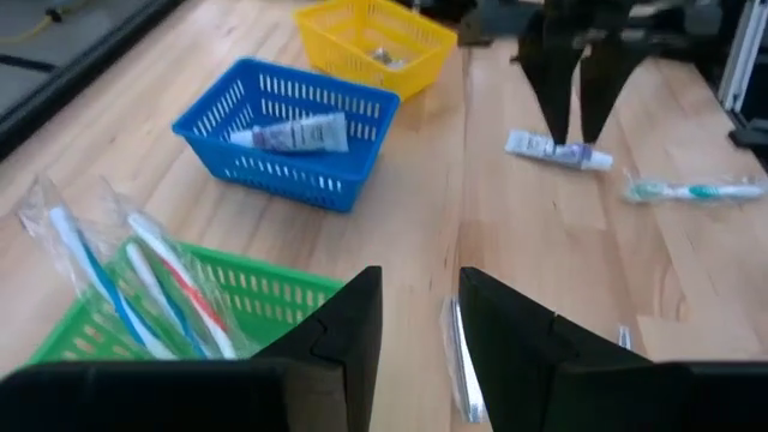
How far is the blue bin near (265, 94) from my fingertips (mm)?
318 mm
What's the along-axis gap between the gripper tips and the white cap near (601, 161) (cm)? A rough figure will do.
28 cm
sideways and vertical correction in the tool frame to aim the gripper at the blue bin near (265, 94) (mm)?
left 126 mm and up 42 mm
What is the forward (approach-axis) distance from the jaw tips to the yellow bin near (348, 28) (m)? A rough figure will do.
0.43 m
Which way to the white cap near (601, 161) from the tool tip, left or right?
right
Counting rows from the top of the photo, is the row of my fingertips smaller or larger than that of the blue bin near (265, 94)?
larger
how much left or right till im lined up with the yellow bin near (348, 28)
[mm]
left 59 mm
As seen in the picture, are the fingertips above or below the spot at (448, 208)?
below
